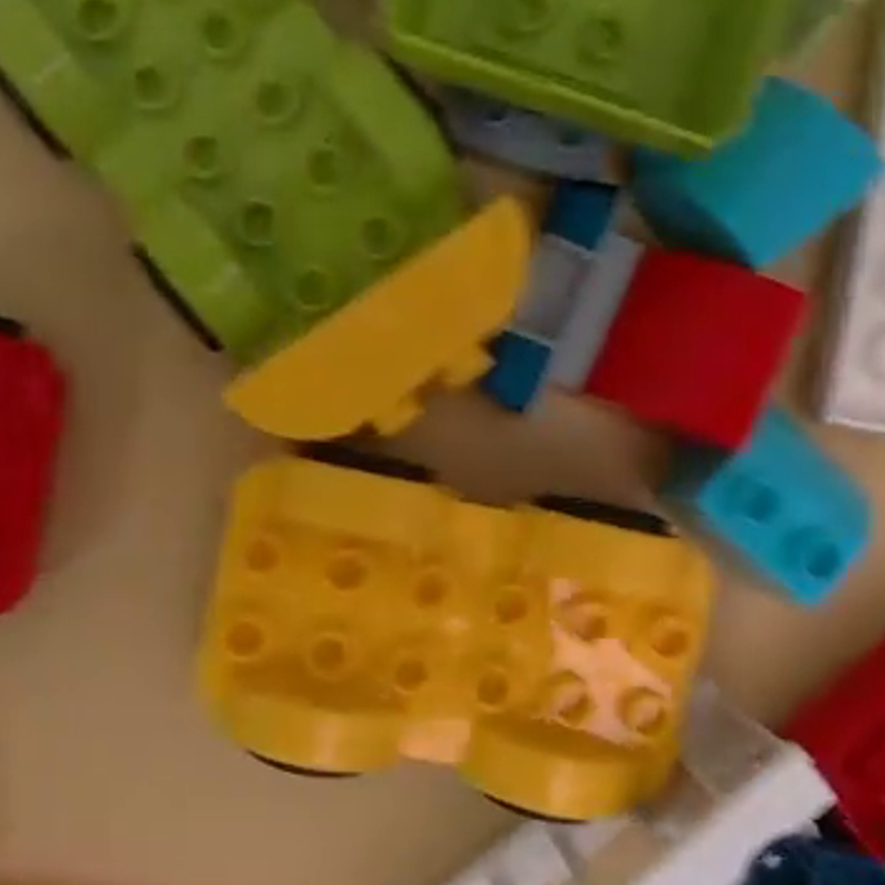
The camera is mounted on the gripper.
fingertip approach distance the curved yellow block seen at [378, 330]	4 inches.
